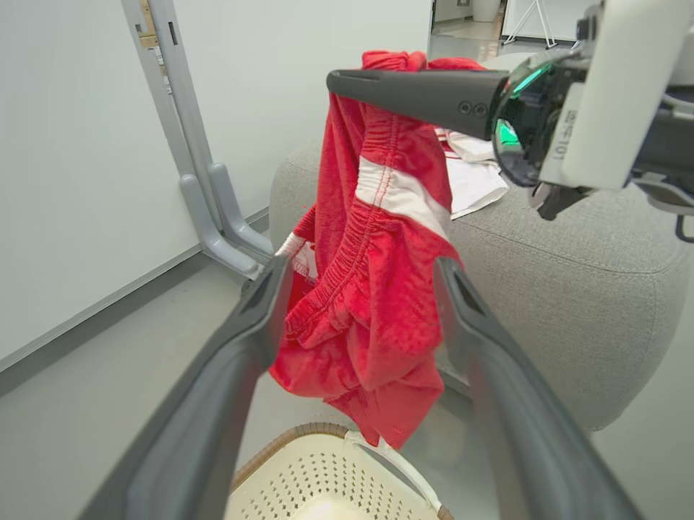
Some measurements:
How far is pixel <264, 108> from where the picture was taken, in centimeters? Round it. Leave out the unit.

80

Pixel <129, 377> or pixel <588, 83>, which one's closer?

pixel <588, 83>

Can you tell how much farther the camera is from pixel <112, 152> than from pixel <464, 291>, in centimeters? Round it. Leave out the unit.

50

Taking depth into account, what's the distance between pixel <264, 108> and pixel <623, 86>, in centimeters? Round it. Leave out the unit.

80

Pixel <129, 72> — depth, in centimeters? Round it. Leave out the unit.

56

